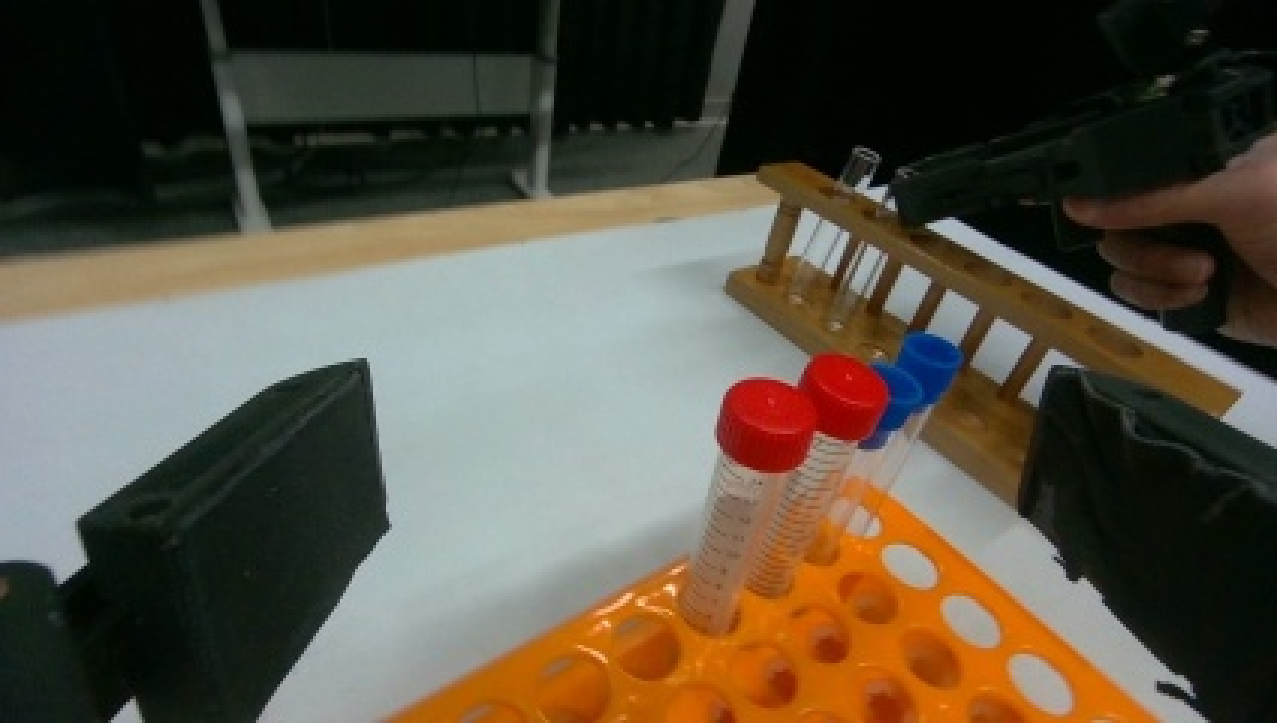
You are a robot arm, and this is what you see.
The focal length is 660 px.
1. If a marble started at the blue cap at (929, 356) and rolled straight toward the left edge of the photo, would it cross the photo's centre line?
Yes.
2. Where should a robot be, left or right of the wooden test-tube rack at (977, 429), to push it away from the side edge of the picture it's nearest?
Right.
